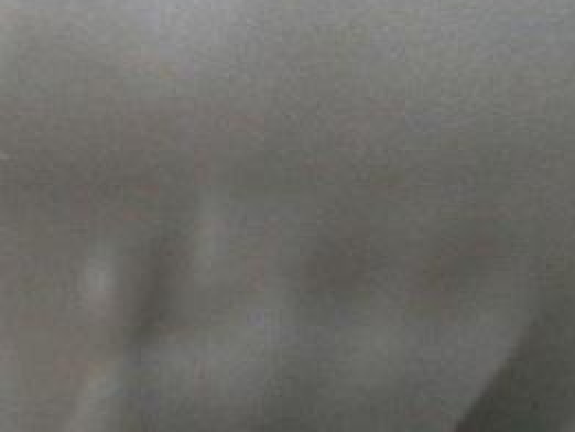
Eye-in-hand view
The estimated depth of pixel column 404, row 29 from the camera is 0.136m.
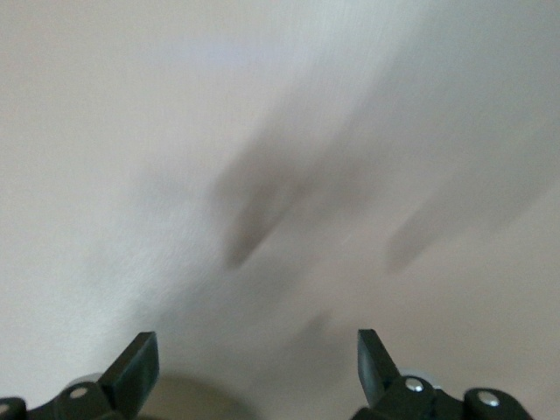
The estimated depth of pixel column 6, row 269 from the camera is 0.208m.
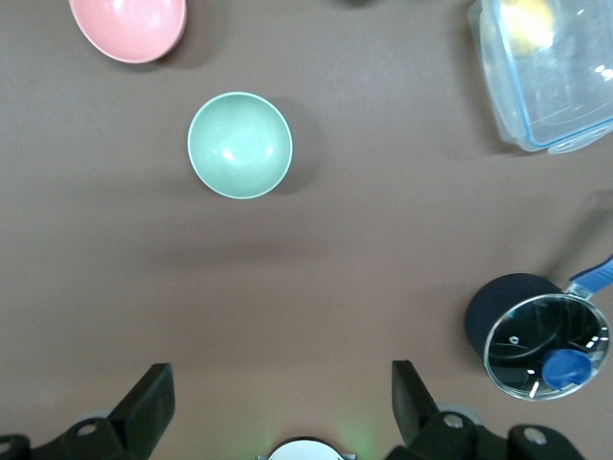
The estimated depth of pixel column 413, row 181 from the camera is 0.534m.
